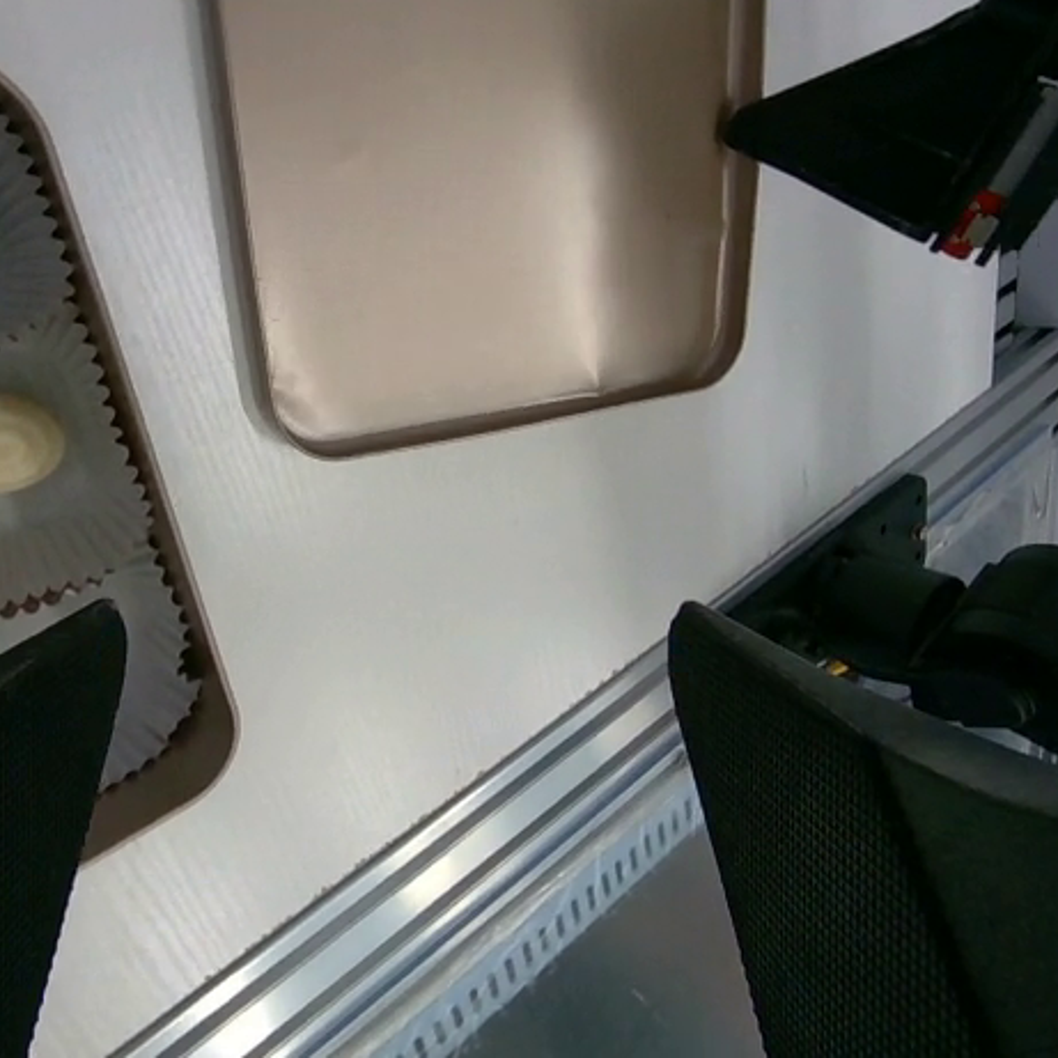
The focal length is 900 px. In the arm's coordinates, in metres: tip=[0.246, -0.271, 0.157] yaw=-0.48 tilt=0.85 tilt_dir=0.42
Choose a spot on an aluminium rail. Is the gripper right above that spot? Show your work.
Aluminium rail: at (551, 829)
Where the gripper would land: (176, 507)
Offset right in the picture ≈ 0.192 m
Offset up in the picture ≈ -0.194 m
Picture right, in the arm's axes = (cos(yaw), sin(yaw)) = (cos(-0.48), sin(-0.48)) = (0.887, -0.462)
Picture up, in the arm's axes = (-sin(yaw), cos(yaw)) = (0.462, 0.887)
Move = offset right × picture right + offset up × picture up = 0.192 × (0.887, -0.462) + (-0.194) × (0.462, 0.887) = (0.081, -0.261) m
Goal = tip + move = (0.246, -0.271) + (0.081, -0.261) = (0.327, -0.532) m
Length of the move = √(0.081² + (-0.261)²) = 0.273 m
Lined up (within 0.02 m)? 0.273 ≥ 0.02, so no
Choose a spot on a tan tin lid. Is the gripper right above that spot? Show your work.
Tan tin lid: at (483, 184)
Where the gripper would land: (176, 507)
Offset right in the picture ≈ 0.131 m
Offset up in the picture ≈ 0.088 m
Picture right, in the arm's axes = (cos(yaw), sin(yaw)) = (cos(-0.48), sin(-0.48)) = (0.887, -0.462)
Picture up, in the arm's axes = (-sin(yaw), cos(yaw)) = (0.462, 0.887)
Move = offset right × picture right + offset up × picture up = 0.131 × (0.887, -0.462) + 0.088 × (0.462, 0.887) = (0.157, 0.018) m
Goal = tip + move = (0.246, -0.271) + (0.157, 0.018) = (0.403, -0.253) m
Length of the move = √(0.157² + 0.018²) = 0.158 m
Lined up (within 0.02 m)? 0.158 ≥ 0.02, so no
